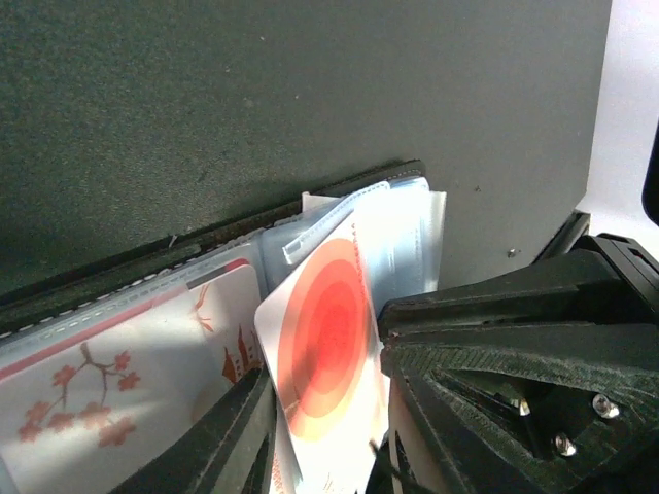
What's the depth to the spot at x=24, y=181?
~6.4 cm
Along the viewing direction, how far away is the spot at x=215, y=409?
~6.9 cm
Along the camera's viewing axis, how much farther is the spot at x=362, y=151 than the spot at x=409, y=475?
~5.3 cm
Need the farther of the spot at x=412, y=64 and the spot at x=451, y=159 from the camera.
The spot at x=451, y=159
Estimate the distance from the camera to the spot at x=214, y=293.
~8.7 cm
